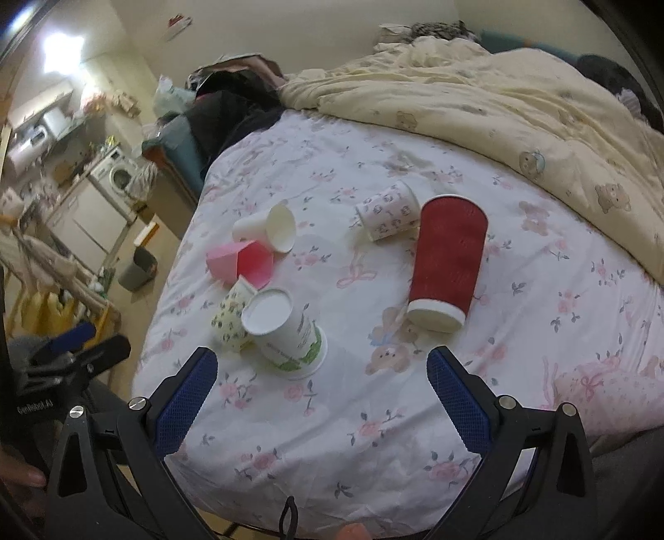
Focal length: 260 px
Query: Which one is closer to the lens, the plain white cup at [268, 227] or the red ripple cup at [448, 262], in this image?
Result: red ripple cup
Query: The spot at [157, 155] and the small patterned cup at [388, 212]: which of them is farther from the lens?
Result: spot at [157, 155]
Query: I'm checking: the pink faceted cup at [241, 262] further than 25 centimetres from the camera?
Result: yes
